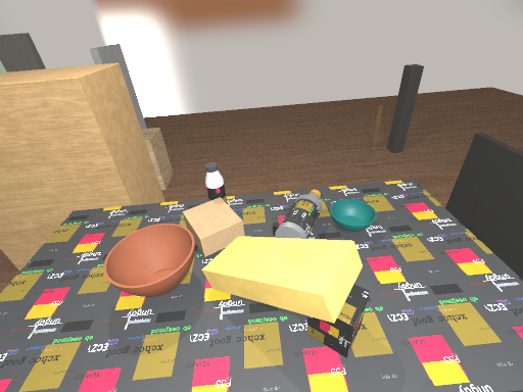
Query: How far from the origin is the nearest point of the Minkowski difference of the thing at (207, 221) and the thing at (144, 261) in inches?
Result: Approx. 0.9 inches
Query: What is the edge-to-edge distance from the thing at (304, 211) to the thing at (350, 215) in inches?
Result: Approx. 0.8 inches
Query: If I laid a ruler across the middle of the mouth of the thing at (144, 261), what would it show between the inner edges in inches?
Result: Approx. 6.0 inches
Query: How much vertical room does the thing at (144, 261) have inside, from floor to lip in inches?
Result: Approx. 3.3 inches
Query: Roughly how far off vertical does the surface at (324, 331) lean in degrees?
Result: Approx. 0 degrees
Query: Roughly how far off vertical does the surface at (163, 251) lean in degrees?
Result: Approx. 34 degrees
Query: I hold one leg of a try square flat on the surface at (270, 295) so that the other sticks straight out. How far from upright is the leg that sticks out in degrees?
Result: Approx. 90 degrees
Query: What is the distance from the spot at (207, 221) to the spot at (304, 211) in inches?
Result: Approx. 8.7 inches
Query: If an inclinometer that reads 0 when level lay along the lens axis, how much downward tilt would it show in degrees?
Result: Approx. 34 degrees
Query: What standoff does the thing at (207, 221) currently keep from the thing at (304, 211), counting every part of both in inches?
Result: Approx. 3.0 inches
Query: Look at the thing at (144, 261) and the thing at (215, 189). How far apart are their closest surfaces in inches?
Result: Approx. 5.8 inches
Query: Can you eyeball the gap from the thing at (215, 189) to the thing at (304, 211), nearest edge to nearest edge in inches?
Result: Approx. 7.0 inches
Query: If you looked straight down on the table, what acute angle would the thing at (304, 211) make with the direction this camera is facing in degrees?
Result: Approx. 29 degrees
